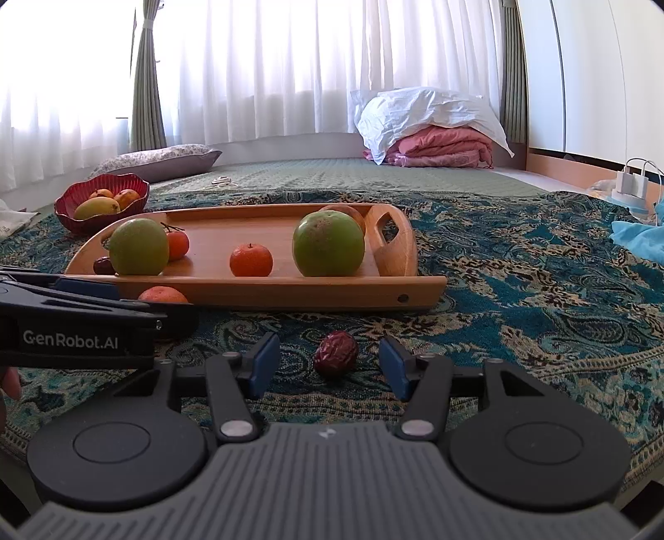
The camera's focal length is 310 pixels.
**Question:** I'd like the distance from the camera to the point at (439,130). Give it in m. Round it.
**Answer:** 1.25

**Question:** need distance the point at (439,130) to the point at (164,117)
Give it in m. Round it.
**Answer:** 1.58

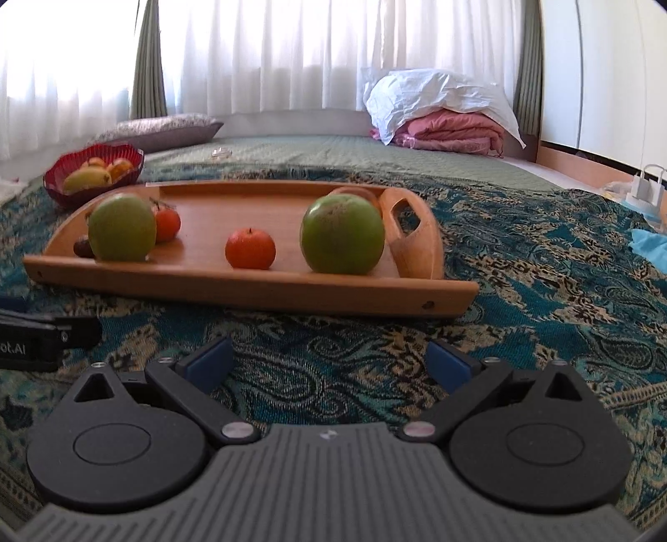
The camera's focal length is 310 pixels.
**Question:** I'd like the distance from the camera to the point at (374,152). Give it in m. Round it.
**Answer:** 0.98

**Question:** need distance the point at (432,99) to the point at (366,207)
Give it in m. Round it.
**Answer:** 1.28

